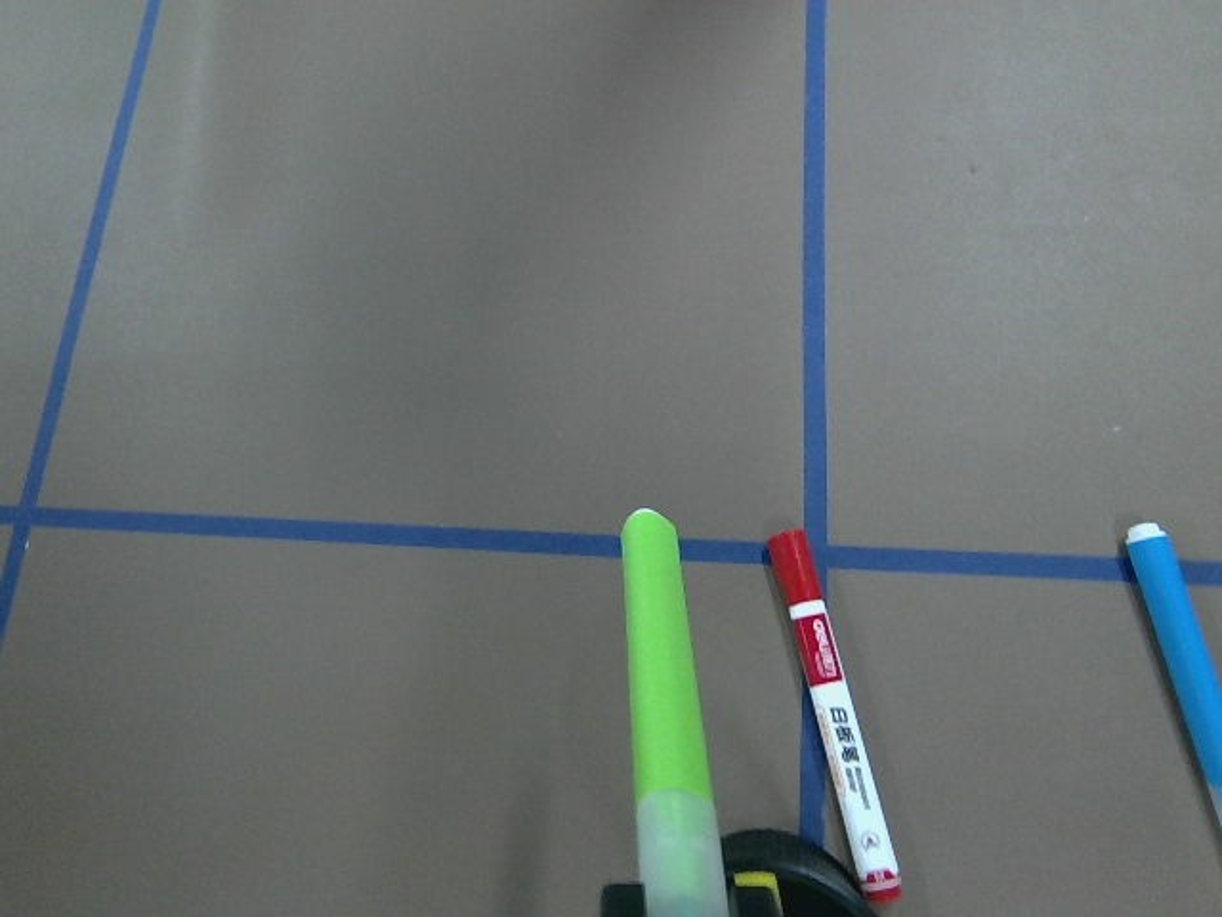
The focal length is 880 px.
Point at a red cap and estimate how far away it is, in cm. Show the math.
Pixel: (791, 545)
Edges: (784, 531), (802, 600)
Size in pixels = sqrt((802 - 784)^2 + (600 - 531)^2) = 71 px
Physical size: about 2.9 cm
Distance from the camera = focal length * physical size / size in pixels = 880 * 2.9 / 71 = 35.9 cm
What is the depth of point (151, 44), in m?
0.532
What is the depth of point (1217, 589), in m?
0.355
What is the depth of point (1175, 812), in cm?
33.6
